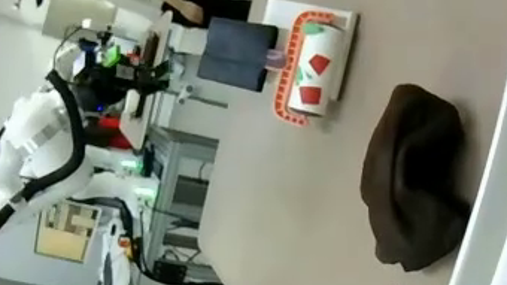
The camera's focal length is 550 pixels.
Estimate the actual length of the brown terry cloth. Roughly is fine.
142 mm.
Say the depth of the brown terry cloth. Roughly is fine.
384 mm.
